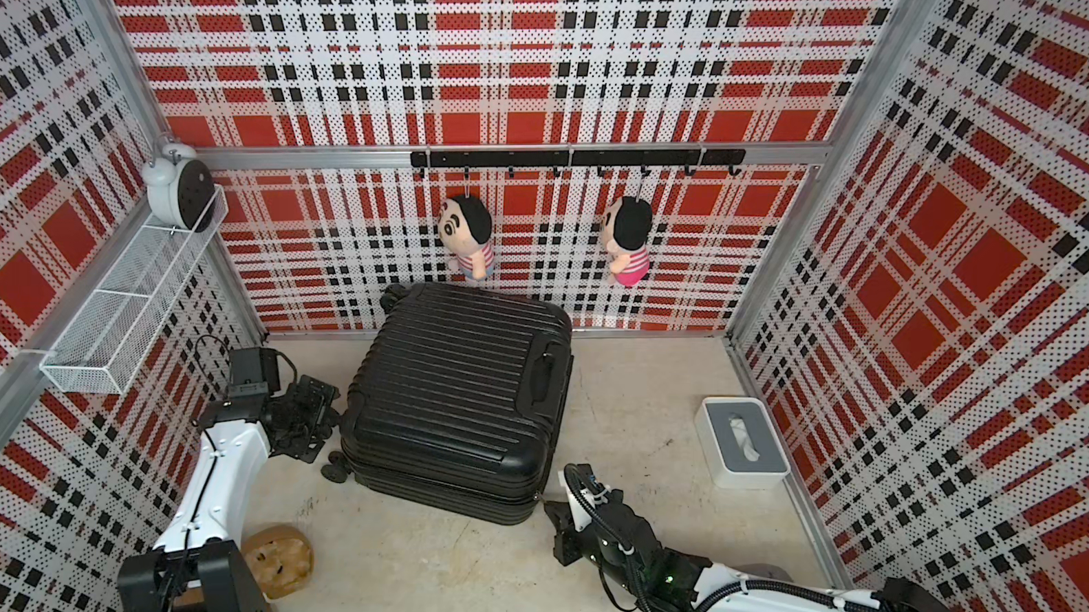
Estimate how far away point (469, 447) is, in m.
0.791
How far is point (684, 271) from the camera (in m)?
1.165
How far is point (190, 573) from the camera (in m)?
0.450
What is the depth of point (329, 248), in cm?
109.9
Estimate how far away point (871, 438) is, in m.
0.861
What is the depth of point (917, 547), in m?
0.774
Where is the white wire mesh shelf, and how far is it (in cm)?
(107, 342), 70.5 cm
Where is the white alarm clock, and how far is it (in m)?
(181, 187), 0.795 m
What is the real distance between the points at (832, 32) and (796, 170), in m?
0.232
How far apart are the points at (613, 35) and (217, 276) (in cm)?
88.9
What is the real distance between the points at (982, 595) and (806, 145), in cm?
75.7
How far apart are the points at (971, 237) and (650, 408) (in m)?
0.567
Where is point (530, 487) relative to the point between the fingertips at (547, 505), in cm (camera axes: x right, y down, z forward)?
-2.8, -3.2, -0.9
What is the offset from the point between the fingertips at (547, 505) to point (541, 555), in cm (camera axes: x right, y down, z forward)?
-0.4, 10.2, 5.3
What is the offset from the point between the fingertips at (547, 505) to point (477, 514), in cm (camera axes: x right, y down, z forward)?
-11.5, 3.3, 6.7
